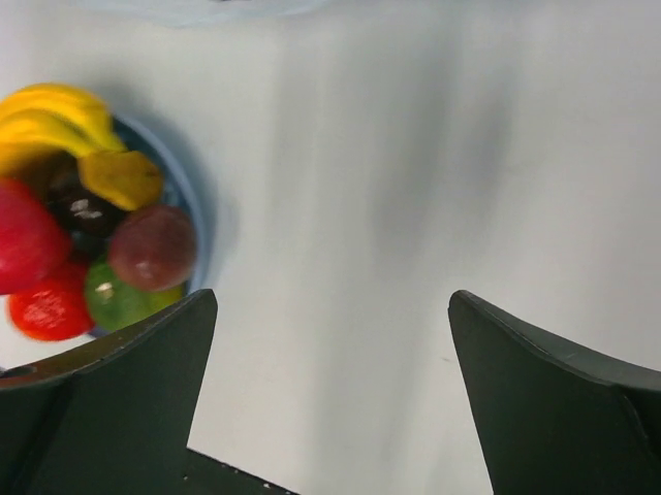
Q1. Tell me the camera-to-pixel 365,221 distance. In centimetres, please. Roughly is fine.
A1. 28 centimetres

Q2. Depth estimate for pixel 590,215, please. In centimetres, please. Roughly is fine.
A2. 23 centimetres

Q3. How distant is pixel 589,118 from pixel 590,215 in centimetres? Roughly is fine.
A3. 5 centimetres

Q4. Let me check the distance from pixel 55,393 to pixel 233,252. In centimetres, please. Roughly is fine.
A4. 25 centimetres

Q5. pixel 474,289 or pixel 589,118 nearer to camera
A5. pixel 589,118

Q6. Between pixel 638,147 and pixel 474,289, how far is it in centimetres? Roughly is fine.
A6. 12 centimetres

